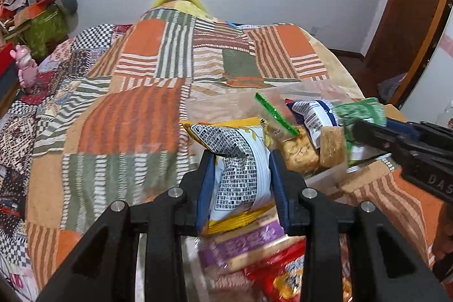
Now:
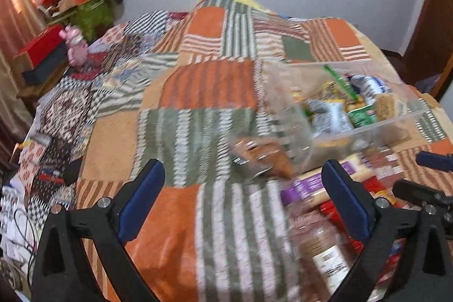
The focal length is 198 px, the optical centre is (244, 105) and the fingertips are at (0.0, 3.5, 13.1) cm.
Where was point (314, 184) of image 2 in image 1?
[233, 249]
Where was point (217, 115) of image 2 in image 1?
[132, 161]
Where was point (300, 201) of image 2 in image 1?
[217, 267]
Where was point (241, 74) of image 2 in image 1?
[163, 106]
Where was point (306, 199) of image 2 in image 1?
[223, 266]
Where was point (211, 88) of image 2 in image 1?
[129, 127]
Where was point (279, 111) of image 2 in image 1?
[200, 153]
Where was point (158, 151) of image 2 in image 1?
[80, 200]
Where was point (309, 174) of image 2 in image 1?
[228, 236]
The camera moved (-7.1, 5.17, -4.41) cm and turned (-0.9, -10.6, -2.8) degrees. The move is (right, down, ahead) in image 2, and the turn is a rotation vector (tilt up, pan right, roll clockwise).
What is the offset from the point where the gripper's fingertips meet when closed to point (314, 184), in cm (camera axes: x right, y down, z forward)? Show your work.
Same point in image 1: (233, 249)
Lens distortion: too large to triangulate
Depth ≈ 20.9 cm
Right of the camera ≈ 8.3 cm
Down from the camera ≈ 9.2 cm
Offset = (right, down, depth) − fingertips = (8.3, 9.2, 20.9) − (0.0, 3.5, 13.1) = (8.3, 5.7, 7.8) cm
Would the fingertips close on that exact spot? no
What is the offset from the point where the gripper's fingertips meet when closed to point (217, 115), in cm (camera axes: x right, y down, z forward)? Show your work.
Same point in image 1: (132, 161)
Lens distortion: too large to triangulate
Depth ≈ 30.5 cm
Right of the camera = (x − centre x) × depth / focal length = (217 − 244) × 30.5 / 198 = -4.2 cm
Down from the camera = (y − centre y) × depth / focal length = (115 − 105) × 30.5 / 198 = 1.5 cm
Offset = (right, down, depth) − fingertips = (-4.2, 1.5, 30.5) − (0.0, 3.5, 13.1) = (-4.2, -2.0, 17.4) cm
Would the fingertips close on that exact spot? no
